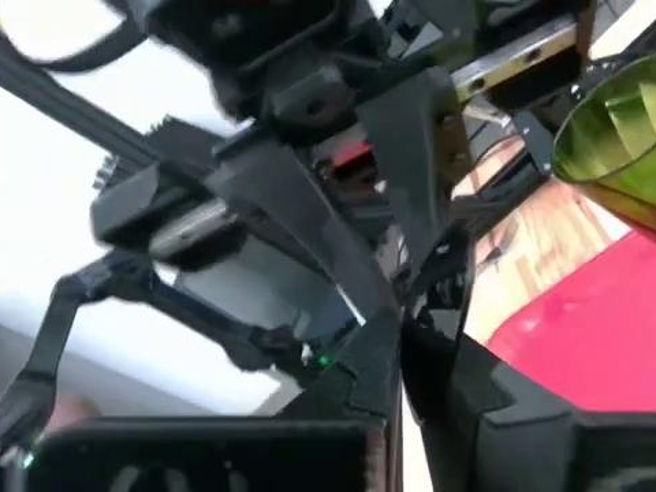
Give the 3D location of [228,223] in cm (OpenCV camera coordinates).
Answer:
(-4.0, -0.9, 18.6)

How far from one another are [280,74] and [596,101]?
0.768 feet

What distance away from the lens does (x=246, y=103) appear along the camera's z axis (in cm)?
15.6

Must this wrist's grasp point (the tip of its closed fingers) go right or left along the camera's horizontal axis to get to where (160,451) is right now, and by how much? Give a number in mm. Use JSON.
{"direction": "left", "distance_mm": 33}

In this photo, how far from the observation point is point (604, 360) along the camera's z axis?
344 mm

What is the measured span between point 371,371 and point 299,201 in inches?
3.34

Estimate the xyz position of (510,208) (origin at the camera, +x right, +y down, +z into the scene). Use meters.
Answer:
(0.243, -0.050, 0.571)

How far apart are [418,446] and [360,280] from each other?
0.431 meters

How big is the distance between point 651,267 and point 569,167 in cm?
15.7

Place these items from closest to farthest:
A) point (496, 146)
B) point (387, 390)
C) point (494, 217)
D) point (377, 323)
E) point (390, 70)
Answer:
point (387, 390) < point (377, 323) < point (390, 70) < point (494, 217) < point (496, 146)

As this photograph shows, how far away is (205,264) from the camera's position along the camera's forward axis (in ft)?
0.658

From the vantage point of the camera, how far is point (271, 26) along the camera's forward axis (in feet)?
0.472

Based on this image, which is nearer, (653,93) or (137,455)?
(137,455)

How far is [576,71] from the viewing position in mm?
158

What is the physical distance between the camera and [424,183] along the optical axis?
0.438ft

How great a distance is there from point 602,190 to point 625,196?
0.014 metres

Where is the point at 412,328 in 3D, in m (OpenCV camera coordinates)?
(0.018, 0.017, 0.093)

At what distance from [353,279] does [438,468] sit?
0.223 feet

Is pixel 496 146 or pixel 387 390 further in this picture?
pixel 496 146

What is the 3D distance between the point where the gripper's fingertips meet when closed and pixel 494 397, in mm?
47

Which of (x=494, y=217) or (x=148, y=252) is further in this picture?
(x=494, y=217)

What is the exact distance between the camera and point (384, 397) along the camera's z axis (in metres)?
0.062

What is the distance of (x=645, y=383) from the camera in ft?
1.001

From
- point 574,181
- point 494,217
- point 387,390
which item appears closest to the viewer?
point 387,390

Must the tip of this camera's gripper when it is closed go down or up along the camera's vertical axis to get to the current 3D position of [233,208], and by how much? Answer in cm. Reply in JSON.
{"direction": "up", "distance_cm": 3.3}

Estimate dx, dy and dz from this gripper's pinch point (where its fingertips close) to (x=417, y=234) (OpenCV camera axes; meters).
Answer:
(0.007, -0.022, 0.024)

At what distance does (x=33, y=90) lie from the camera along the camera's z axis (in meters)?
0.576
